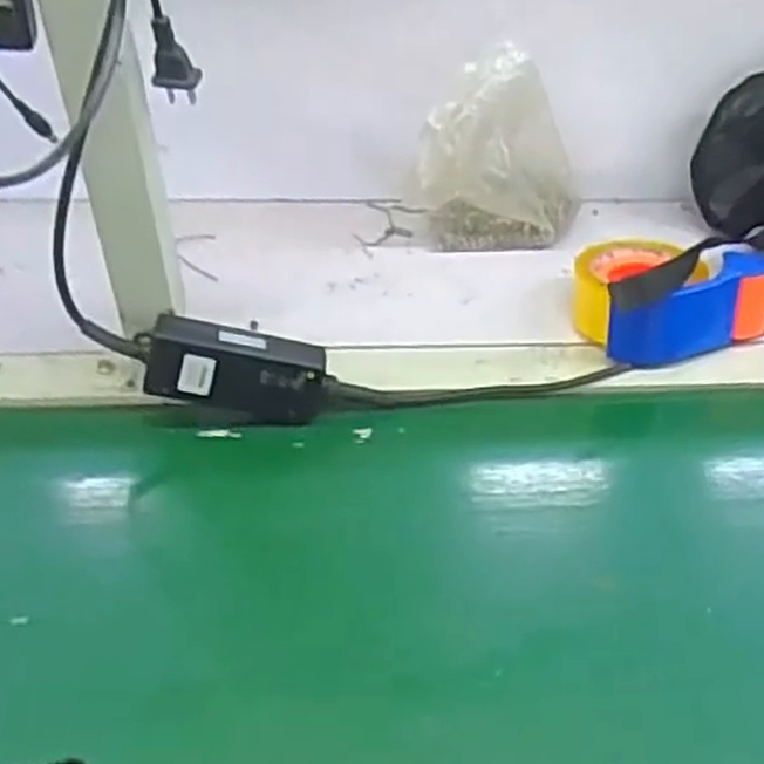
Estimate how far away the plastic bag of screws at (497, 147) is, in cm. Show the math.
Edges: (502, 42), (502, 251)
Actual size ≈ 18.1 cm
Size in pixels = 251 − 42 = 209 px
Focal length ≈ 910 px
Depth = focal length × actual size / size in pixels = 910 × 18.1 / 209 = 78.8 cm
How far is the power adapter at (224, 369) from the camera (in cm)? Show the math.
Edges: (149, 352), (327, 392)
Actual size ≈ 12.5 cm
Size in pixels = √((327 − 149)² + (392 − 352)²) = 182 px
Depth = focal length × actual size / size in pixels = 910 × 12.5 / 182 = 62.5 cm
